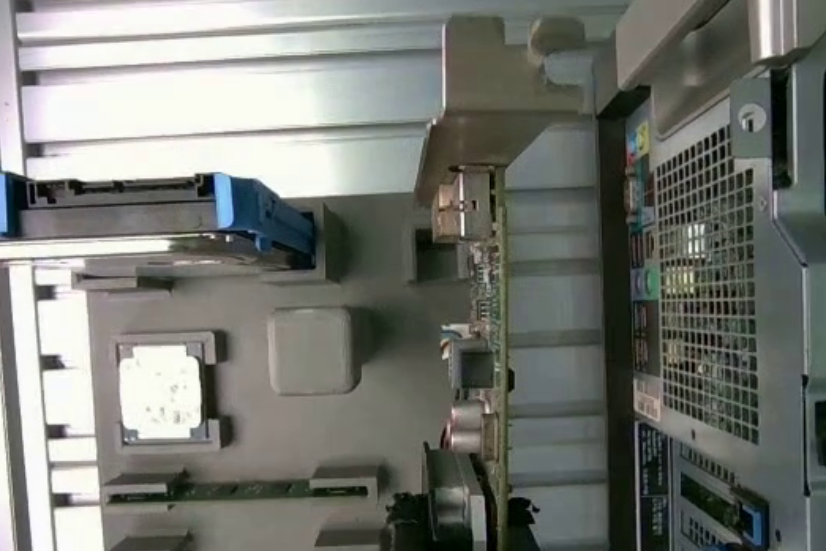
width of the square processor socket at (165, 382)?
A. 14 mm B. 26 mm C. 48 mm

C

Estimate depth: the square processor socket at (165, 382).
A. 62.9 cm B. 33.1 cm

B

